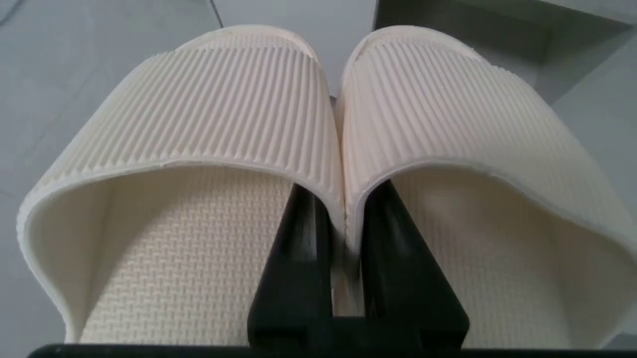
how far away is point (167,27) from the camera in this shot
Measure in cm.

83.6

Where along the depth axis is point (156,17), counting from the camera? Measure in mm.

847

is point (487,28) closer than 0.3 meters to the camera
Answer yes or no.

No.

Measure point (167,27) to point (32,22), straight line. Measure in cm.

37.5

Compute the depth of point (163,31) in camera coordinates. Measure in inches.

32.8

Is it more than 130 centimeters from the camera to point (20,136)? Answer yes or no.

No.

